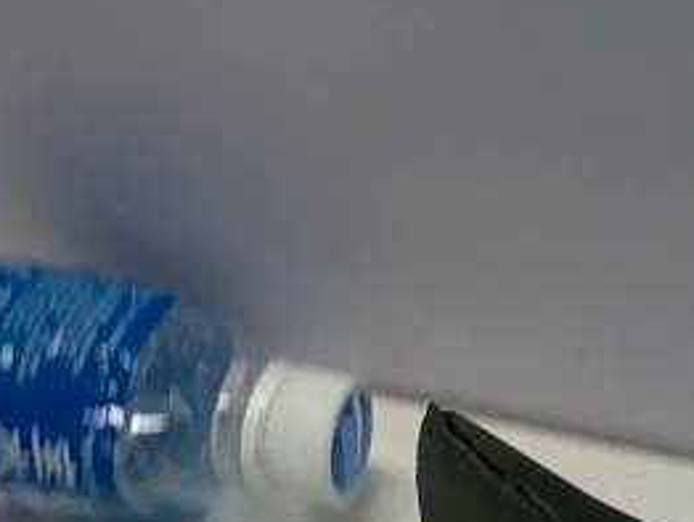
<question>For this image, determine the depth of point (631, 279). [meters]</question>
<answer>0.221 meters</answer>
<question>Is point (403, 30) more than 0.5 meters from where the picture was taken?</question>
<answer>No</answer>
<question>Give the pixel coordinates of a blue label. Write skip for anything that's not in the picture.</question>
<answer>(51, 393)</answer>
